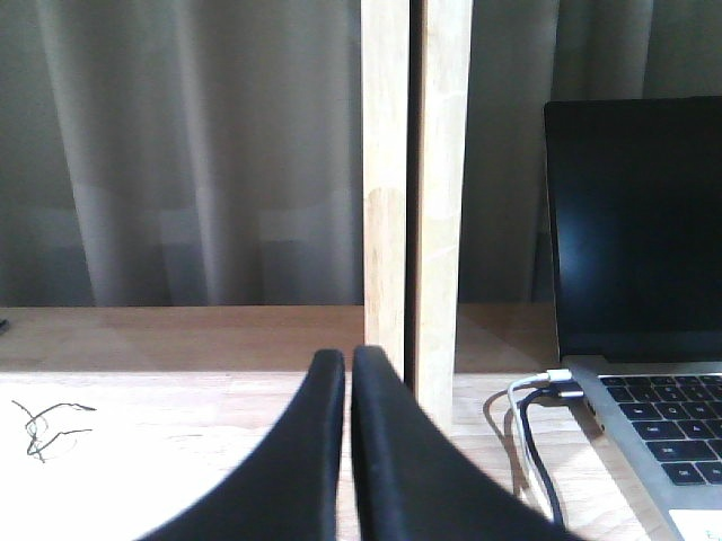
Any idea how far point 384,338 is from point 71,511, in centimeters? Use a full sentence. From point 384,338 to point 71,511 it is 22.4 centimeters.
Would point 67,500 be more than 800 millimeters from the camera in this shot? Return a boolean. False
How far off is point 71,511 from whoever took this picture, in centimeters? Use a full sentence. In camera coordinates, point 71,511 has a depth of 33.1 centimeters.
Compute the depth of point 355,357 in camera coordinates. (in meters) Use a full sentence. Point 355,357 is at a depth of 0.112 meters.
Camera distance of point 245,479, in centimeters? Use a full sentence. From the lens, point 245,479 is about 7.2 centimeters away.
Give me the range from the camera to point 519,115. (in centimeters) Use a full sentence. The estimated depth of point 519,115 from the camera is 57.7 centimeters.
